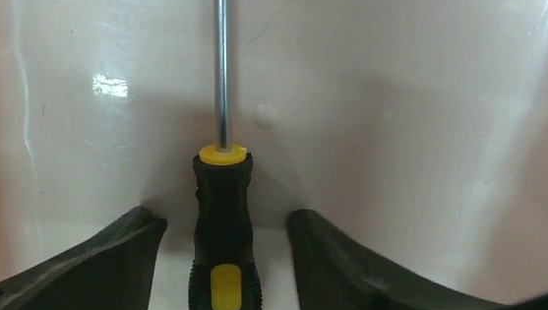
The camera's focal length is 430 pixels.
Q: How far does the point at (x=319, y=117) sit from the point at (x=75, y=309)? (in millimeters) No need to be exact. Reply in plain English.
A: Looks like 85 mm.
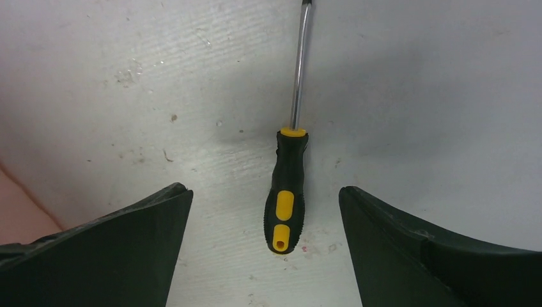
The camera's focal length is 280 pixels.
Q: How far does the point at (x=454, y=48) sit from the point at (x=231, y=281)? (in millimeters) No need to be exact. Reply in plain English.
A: Looks like 220 mm.
